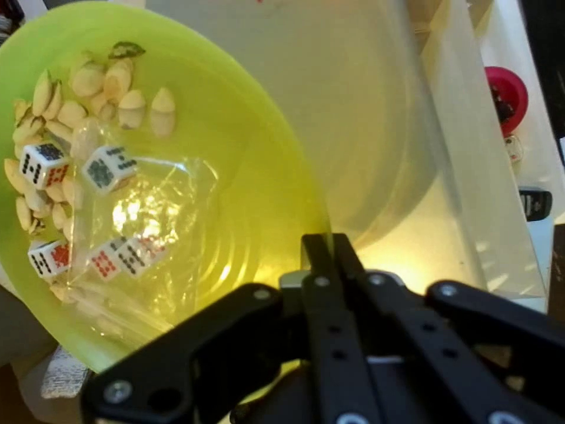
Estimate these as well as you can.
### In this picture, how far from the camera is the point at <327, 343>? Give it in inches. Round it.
4 inches.

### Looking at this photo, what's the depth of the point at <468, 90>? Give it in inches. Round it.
20 inches.

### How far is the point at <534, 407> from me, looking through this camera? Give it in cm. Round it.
8 centimeters.

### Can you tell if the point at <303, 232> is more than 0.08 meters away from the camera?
Yes.

